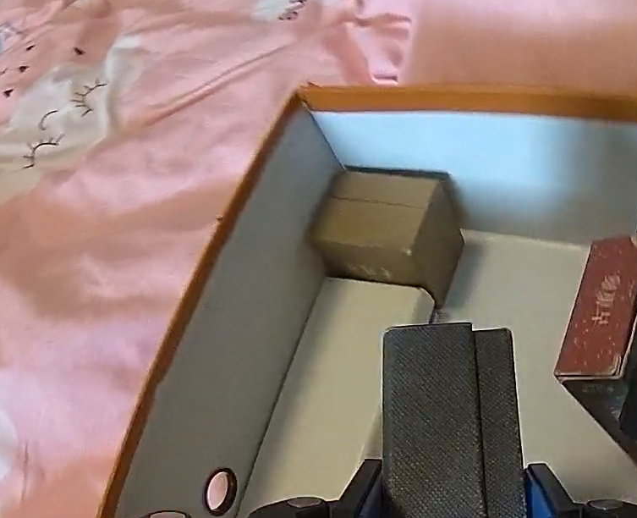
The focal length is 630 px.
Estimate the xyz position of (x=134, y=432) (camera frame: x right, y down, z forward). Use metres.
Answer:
(-0.075, 0.066, 0.238)

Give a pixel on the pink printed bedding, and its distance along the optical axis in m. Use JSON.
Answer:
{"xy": [37, 144], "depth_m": 0.562}

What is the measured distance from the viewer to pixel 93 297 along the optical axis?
0.399 metres

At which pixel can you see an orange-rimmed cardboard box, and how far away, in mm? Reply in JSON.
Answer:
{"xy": [460, 99], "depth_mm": 264}

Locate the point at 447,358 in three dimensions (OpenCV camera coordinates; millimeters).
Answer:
(30, 23, 143)

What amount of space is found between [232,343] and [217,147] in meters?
0.206

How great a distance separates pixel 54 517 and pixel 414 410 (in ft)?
1.075

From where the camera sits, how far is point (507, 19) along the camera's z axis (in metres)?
0.310

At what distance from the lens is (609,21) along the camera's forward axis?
27.6cm

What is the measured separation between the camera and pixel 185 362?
0.854ft

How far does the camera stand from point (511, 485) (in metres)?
0.125

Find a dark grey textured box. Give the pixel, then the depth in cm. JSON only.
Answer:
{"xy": [452, 465], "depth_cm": 12.9}

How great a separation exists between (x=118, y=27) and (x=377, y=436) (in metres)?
0.559

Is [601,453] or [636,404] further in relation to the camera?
[601,453]

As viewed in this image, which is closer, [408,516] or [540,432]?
[408,516]

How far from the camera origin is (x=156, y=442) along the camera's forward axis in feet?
0.810

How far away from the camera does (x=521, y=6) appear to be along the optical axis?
30.5 centimetres

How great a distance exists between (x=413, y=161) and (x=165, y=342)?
15.0cm

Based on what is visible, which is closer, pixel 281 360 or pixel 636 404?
pixel 636 404

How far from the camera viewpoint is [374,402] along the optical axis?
0.964 feet
